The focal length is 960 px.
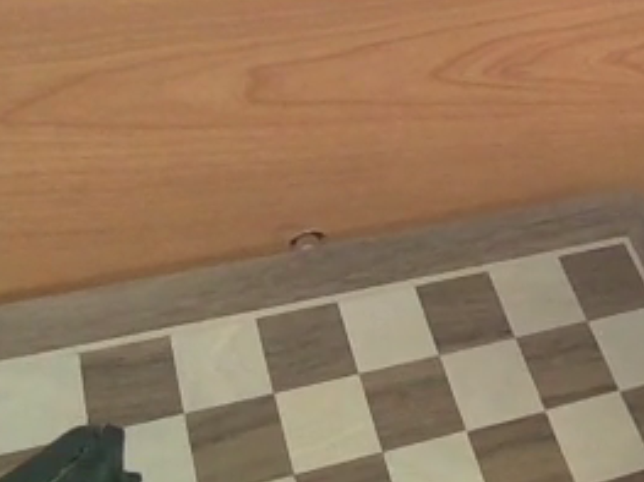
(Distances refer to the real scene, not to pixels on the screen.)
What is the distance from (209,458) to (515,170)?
7.63 inches

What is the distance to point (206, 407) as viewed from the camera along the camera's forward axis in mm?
337

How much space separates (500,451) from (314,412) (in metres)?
0.066

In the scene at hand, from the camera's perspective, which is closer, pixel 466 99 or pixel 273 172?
pixel 273 172

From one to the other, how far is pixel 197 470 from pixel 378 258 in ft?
0.342

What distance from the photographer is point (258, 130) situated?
0.434 meters

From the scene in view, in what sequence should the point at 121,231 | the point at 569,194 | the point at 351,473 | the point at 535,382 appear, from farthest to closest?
1. the point at 569,194
2. the point at 121,231
3. the point at 535,382
4. the point at 351,473

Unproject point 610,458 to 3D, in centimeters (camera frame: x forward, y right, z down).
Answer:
(33.6, 10.2, 7.6)

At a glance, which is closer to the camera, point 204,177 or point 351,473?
point 351,473

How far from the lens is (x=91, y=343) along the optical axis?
1.142ft

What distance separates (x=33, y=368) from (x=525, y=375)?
6.75 inches

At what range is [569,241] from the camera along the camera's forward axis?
386mm

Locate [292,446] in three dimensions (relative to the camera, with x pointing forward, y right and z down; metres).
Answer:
(0.332, -0.009, 0.068)

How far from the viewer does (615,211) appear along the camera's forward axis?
0.396 meters

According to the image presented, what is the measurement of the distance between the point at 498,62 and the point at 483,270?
140 millimetres

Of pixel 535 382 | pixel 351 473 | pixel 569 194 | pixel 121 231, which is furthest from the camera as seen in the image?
pixel 569 194

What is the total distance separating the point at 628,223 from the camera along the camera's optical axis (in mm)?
393

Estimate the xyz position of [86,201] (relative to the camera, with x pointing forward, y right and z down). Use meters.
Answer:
(0.408, -0.096, -0.017)

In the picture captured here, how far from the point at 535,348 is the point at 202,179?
15.8 centimetres

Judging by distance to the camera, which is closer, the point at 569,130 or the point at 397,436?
the point at 397,436

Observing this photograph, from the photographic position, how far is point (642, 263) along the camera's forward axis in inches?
15.05

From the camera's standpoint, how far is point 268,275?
1.206 ft

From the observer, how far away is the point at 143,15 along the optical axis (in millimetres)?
467
